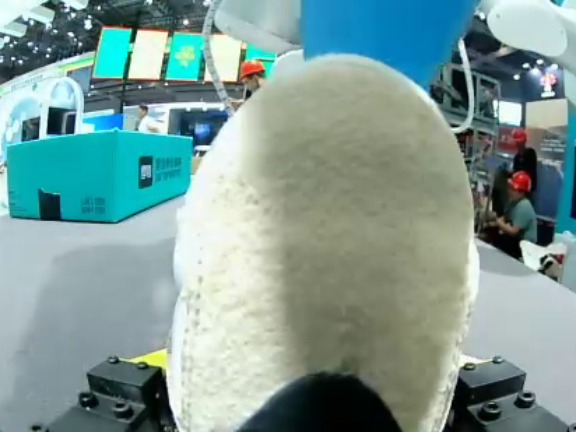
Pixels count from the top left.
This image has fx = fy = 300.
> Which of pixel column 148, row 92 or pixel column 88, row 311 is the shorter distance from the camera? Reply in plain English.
Should be pixel column 88, row 311.
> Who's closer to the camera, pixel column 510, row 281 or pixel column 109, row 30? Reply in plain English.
Pixel column 510, row 281 is the nearer one.
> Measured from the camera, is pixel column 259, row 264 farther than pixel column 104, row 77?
No.
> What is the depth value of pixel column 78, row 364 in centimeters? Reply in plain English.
Looks like 11.6 centimetres.
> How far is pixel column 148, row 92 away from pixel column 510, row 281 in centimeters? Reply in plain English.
It comes to 590.2 centimetres.
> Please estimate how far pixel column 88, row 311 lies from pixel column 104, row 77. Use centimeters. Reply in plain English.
Roughly 616.9 centimetres in a straight line.
